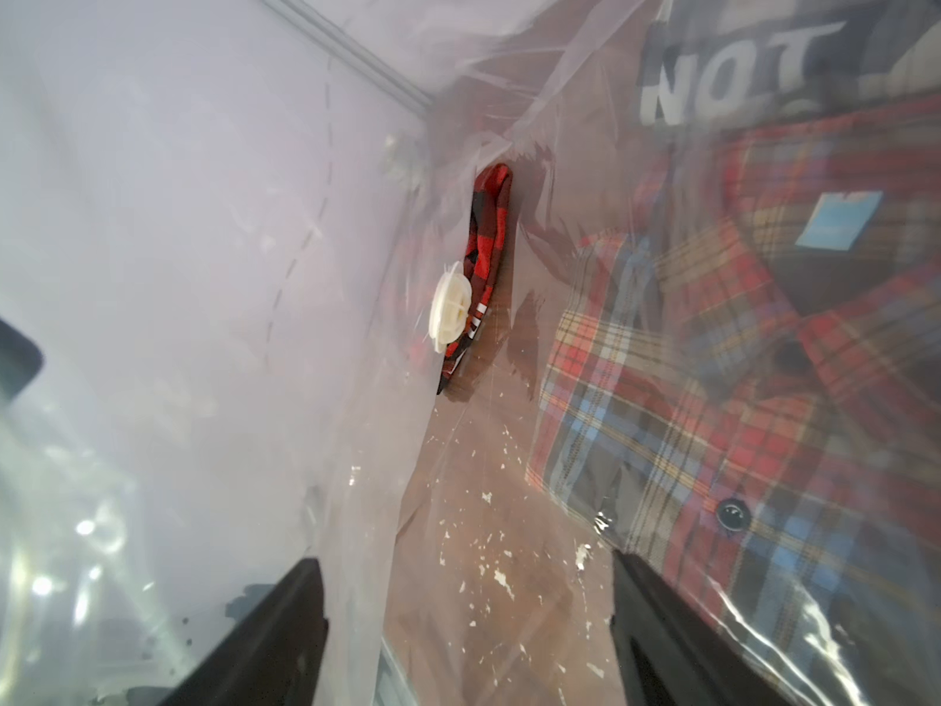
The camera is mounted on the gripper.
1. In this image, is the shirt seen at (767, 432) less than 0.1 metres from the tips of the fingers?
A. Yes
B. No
B.
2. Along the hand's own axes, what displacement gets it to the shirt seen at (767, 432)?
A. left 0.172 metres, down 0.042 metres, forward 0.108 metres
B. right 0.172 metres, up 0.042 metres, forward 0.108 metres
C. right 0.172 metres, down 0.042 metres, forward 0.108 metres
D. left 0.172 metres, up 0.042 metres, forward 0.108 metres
C.
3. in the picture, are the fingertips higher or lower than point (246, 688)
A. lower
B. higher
B.
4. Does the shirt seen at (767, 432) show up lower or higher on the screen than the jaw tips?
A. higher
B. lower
A.
